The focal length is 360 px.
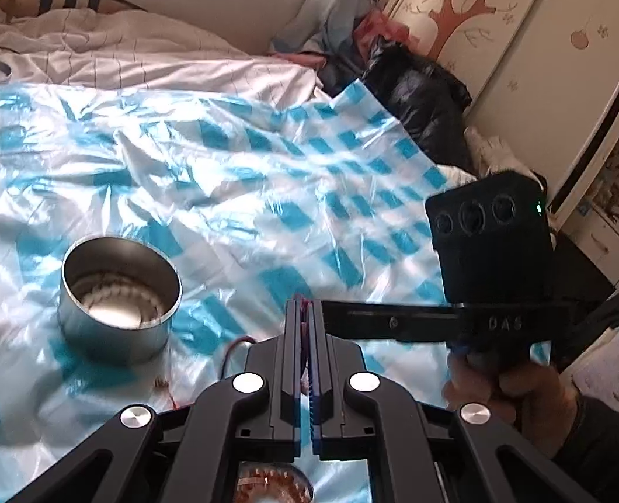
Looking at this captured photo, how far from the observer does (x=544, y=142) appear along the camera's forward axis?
1346 mm

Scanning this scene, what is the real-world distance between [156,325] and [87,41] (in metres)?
0.722

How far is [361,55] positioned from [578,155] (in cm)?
107.9

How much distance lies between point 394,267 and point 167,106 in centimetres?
47.2

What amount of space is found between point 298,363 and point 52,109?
1.834 feet

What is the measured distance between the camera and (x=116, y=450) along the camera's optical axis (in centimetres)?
5.5

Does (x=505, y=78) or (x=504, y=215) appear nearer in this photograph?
(x=504, y=215)

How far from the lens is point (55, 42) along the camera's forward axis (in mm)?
509

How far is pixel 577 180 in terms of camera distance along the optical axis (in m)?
1.275

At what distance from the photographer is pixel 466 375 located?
0.206m

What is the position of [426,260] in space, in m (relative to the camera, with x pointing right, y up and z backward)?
(0.207, -0.018, -0.619)

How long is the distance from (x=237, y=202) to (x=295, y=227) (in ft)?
0.282

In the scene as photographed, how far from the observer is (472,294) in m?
0.224

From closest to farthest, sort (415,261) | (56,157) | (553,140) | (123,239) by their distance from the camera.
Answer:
(123,239) < (56,157) < (415,261) < (553,140)

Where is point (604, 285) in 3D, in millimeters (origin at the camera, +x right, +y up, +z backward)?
(1401, -200, -1280)

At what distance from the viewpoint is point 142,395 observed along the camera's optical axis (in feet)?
0.724

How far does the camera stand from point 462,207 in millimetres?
227

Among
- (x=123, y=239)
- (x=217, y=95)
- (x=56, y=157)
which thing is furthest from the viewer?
(x=217, y=95)

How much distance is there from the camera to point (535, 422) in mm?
197

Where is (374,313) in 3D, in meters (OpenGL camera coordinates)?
(0.030, -0.029, -0.163)

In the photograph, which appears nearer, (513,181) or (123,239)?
(513,181)

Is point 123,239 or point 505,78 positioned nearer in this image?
point 123,239

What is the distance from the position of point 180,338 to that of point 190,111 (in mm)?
437
